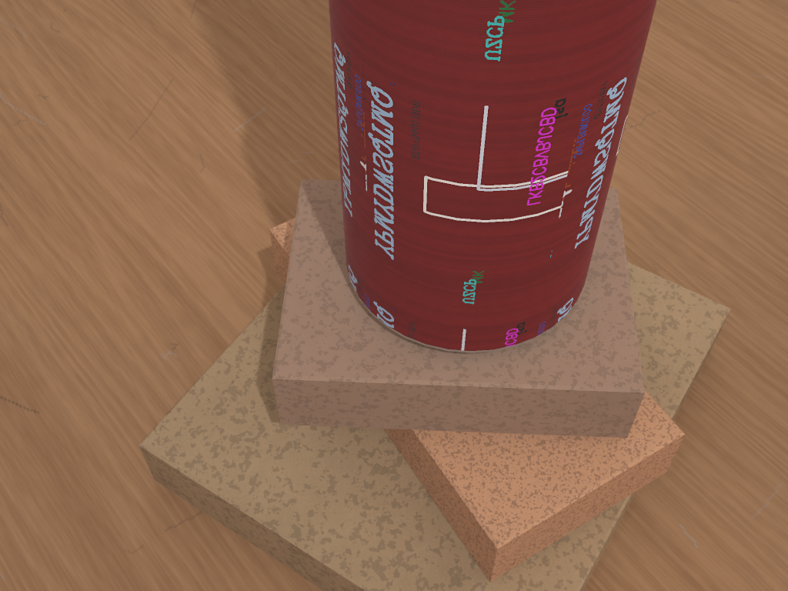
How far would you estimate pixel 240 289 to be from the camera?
1.150ft

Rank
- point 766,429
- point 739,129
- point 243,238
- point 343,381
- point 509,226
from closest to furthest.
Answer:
point 509,226 < point 343,381 < point 766,429 < point 243,238 < point 739,129

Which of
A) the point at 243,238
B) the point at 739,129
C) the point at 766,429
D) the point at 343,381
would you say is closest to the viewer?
the point at 343,381

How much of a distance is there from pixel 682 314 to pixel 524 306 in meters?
0.11

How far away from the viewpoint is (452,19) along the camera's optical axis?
161 millimetres

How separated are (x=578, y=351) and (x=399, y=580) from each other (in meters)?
0.08

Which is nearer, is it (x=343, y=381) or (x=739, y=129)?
(x=343, y=381)

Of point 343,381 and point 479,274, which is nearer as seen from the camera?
point 479,274

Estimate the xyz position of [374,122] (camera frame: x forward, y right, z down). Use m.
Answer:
(0.191, -0.004, -0.035)

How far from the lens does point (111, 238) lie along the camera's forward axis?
0.37 meters

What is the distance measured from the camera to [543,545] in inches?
10.20

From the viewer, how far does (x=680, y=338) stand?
1.005ft

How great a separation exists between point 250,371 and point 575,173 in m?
0.14

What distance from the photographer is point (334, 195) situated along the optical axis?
0.28 metres

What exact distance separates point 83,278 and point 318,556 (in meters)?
0.15

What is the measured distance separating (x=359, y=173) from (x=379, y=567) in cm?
11.4

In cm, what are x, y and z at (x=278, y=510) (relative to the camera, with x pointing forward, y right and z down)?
(27.0, -3.3, 6.2)

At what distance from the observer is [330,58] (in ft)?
1.42

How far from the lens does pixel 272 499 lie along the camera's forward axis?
0.27 metres

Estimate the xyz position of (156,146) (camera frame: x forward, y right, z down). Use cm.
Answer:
(39.7, -10.0, -6.3)

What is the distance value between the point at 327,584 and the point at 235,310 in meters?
0.11

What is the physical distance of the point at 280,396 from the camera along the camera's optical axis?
0.810 ft
